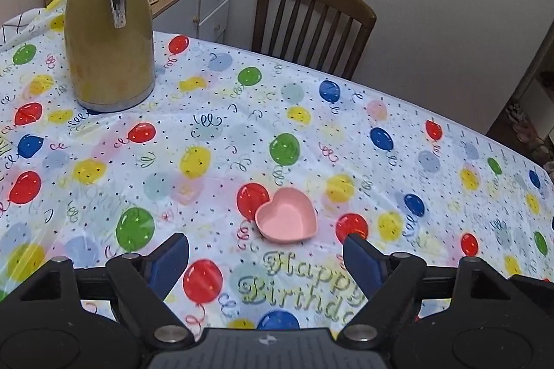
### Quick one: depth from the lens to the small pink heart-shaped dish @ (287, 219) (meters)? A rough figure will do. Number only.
0.37

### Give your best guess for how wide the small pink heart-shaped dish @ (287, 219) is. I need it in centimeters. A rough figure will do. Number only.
7

